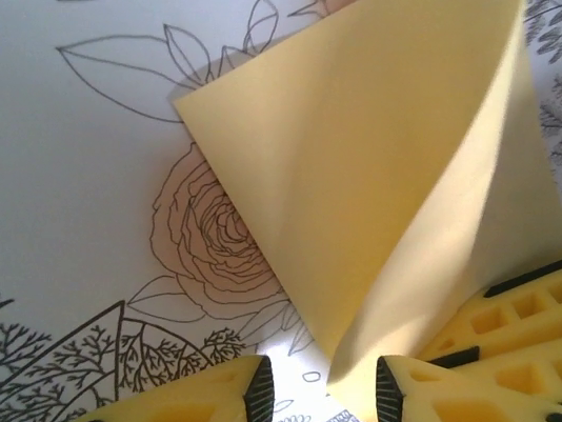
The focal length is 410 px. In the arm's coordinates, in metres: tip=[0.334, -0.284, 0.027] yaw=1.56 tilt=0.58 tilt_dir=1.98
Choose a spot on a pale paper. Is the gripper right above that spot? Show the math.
Pale paper: at (375, 117)
Where the gripper would land: (300, 350)
Error right in the picture ≈ 0.018 m
Error up in the picture ≈ 0.056 m
Picture right, in the arm's axes = (cos(yaw), sin(yaw)) = (cos(1.56), sin(1.56)) = (0.011, 1.000)
Picture up, in the arm's axes = (-sin(yaw), cos(yaw)) = (-1.000, 0.011)
Move = error right · picture right + error up · picture up = 0.018 · (0.011, 1.000) + 0.056 · (-1.000, 0.011) = (-0.056, 0.019) m
Target = tip + move = (0.334, -0.284) + (-0.056, 0.019) = (0.278, -0.265) m
Length of the move = √((-0.056)² + 0.019²) = 0.059 m
Lined up (within 0.02 m)? 0.059 ≥ 0.02, so no
